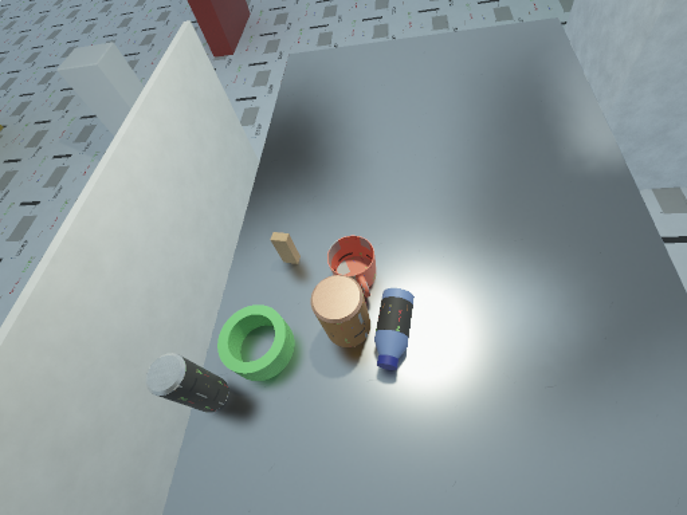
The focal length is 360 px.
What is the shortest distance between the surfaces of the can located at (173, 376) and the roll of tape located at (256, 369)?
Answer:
~2.1 centimetres
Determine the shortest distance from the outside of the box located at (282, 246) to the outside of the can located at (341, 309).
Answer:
~12.1 centimetres
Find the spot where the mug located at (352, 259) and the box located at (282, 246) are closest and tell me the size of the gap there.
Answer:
~7.4 centimetres
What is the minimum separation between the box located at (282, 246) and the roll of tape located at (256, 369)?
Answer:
~10.8 centimetres
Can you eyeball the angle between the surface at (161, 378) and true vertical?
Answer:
~90 degrees
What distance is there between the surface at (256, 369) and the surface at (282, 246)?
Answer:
~20.8 centimetres
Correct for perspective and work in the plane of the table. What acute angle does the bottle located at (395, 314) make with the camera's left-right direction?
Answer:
~77 degrees
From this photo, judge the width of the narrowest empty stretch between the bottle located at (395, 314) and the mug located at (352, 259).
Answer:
~1.8 centimetres
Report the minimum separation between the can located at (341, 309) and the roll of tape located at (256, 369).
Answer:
~5.5 centimetres
